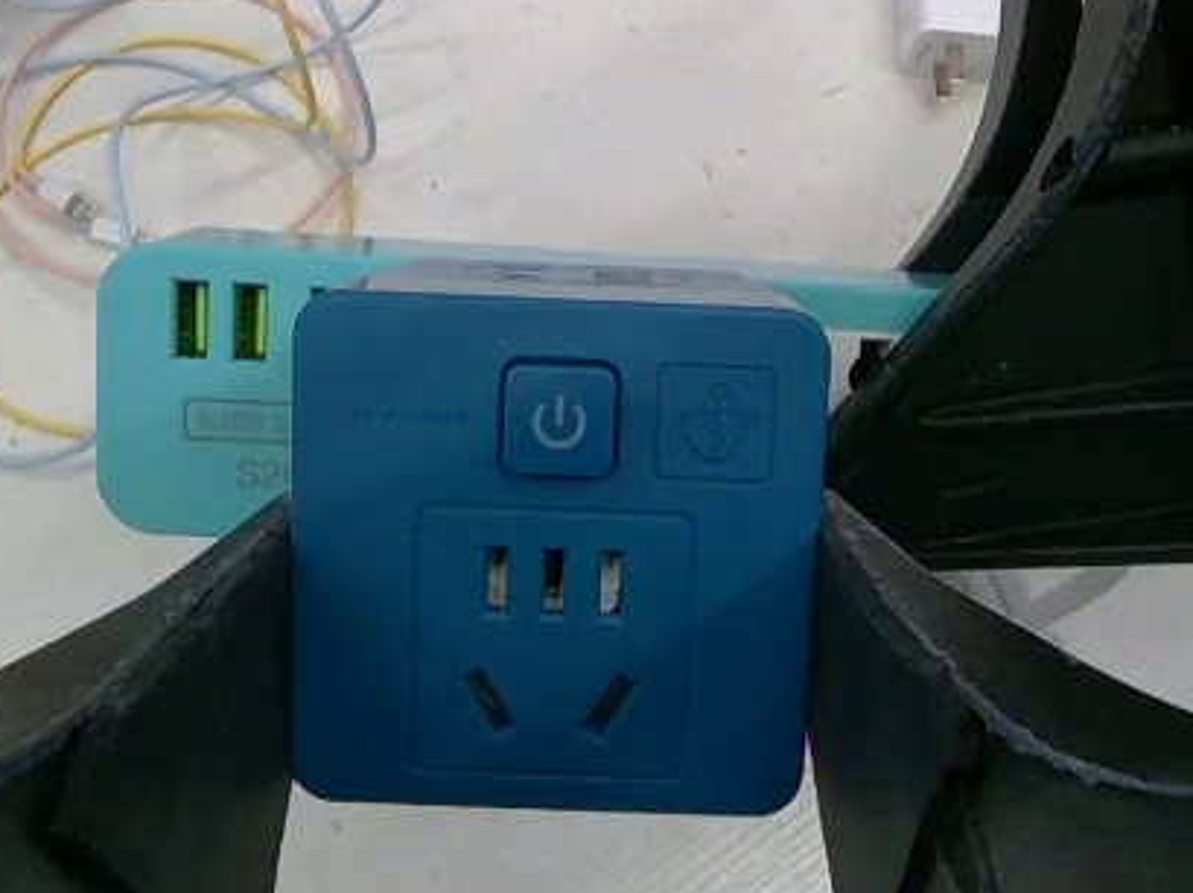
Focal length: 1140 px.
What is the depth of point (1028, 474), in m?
0.184
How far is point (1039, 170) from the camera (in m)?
0.179
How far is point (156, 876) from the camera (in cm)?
8.8
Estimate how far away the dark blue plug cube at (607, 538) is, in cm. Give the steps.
True size: about 5.8 cm
Edge pixels: (291, 527), (816, 546)
Apparent size = sqrt((816 - 291)^2 + (546 - 527)^2) = 525 px
Depth = focal length * true size / apparent size = 1140 * 5.8 / 525 = 12.6 cm
